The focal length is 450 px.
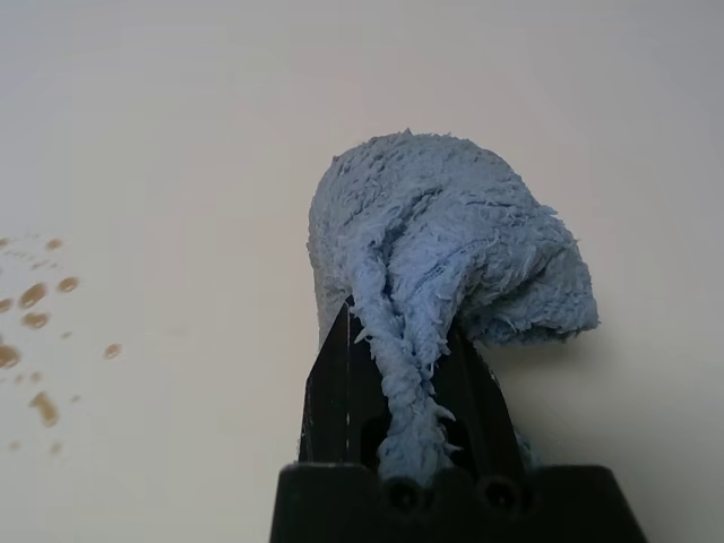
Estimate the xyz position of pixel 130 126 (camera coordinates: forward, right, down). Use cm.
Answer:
(29.2, -14.9, -9.6)

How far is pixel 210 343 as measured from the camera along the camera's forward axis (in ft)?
0.638

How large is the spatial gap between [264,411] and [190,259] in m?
0.090

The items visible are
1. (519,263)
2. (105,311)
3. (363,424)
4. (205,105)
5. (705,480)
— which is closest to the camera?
(363,424)

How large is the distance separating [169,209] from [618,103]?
25.1 centimetres

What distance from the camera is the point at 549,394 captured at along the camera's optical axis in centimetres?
16.4

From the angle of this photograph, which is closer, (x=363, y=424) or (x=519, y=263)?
(x=363, y=424)

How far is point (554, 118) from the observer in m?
0.239

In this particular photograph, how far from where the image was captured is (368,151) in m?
0.132

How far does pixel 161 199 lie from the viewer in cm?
25.0

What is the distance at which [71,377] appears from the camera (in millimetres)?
195

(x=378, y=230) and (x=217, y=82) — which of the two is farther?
(x=217, y=82)

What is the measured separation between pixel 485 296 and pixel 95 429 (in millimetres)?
165

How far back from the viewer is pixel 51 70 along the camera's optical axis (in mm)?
341

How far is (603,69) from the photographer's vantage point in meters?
0.254

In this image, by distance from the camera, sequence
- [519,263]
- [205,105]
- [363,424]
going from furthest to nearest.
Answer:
[205,105], [519,263], [363,424]

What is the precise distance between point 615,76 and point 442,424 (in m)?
0.255

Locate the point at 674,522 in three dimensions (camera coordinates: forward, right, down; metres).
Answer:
(0.136, 0.098, 0.077)

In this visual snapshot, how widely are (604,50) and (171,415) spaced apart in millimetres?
305

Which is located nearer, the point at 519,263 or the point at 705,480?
the point at 519,263

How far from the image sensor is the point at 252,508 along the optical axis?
0.509 ft

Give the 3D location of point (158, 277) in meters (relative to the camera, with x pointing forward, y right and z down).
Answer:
(0.219, -0.097, 0.003)

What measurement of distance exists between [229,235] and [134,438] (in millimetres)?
102
